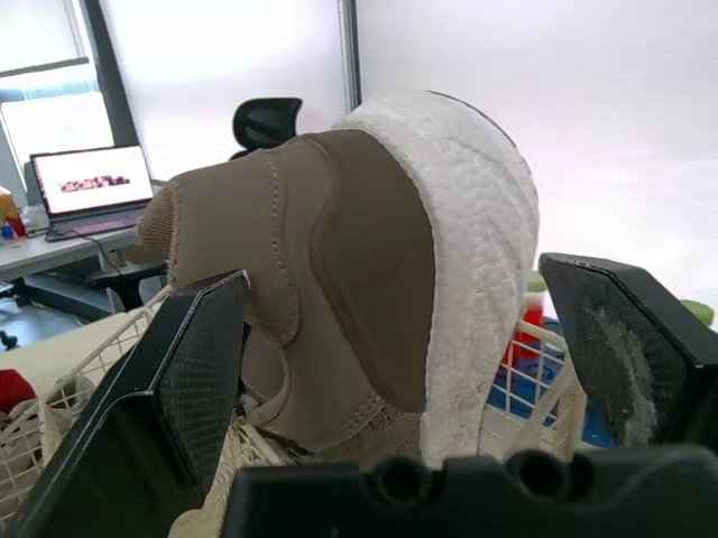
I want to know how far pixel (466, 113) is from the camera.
12.2cm
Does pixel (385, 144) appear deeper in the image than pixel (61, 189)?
no
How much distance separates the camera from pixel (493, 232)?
10.6cm
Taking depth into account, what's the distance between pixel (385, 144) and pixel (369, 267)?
3.2cm
